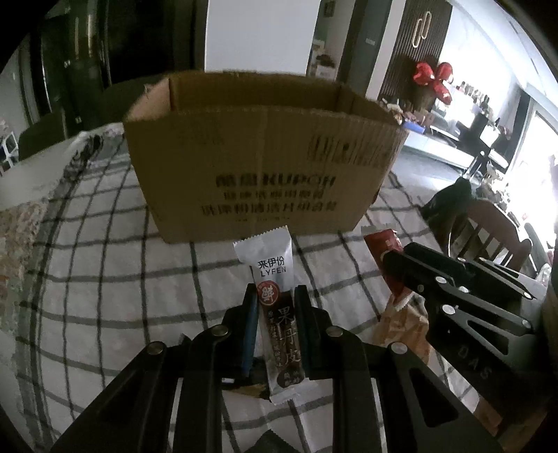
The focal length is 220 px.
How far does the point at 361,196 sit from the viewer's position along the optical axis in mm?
204

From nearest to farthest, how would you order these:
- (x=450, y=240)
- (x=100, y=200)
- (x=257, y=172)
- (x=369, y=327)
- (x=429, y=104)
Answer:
1. (x=257, y=172)
2. (x=369, y=327)
3. (x=100, y=200)
4. (x=450, y=240)
5. (x=429, y=104)

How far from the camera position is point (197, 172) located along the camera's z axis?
150 millimetres

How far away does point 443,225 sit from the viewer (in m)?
0.348

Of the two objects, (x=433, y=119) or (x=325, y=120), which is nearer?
(x=325, y=120)

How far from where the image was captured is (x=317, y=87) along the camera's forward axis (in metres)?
0.226

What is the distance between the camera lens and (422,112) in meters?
1.699

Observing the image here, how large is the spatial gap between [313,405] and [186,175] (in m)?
0.218

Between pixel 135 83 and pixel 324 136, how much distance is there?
0.646 meters

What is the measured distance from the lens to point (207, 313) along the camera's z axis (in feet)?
0.603

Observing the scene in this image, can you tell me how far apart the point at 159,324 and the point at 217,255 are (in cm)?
9.5

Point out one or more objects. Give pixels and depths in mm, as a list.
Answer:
- open cardboard box (265, 153): 147 mm

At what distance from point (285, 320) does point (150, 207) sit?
0.495ft

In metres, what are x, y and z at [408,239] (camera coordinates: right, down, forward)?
(0.192, 0.004, 0.271)

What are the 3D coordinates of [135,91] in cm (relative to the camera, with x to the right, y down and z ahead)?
(-41.3, -42.6, 41.7)

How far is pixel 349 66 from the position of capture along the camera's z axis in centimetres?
226.1

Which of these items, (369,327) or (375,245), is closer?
(375,245)

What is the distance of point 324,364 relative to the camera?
65 millimetres
